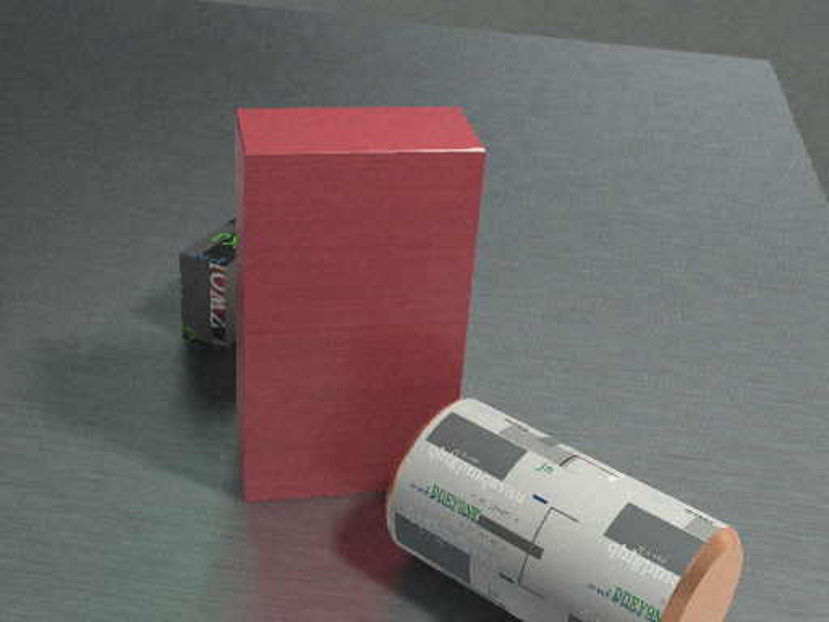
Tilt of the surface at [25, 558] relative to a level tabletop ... 0 deg
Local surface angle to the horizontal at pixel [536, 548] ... 59 deg
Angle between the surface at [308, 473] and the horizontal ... 90 deg
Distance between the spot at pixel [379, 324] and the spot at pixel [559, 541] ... 115 mm
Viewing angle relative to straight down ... 60 deg
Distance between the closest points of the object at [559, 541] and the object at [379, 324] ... 10 mm
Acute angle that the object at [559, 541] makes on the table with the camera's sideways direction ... 39 deg
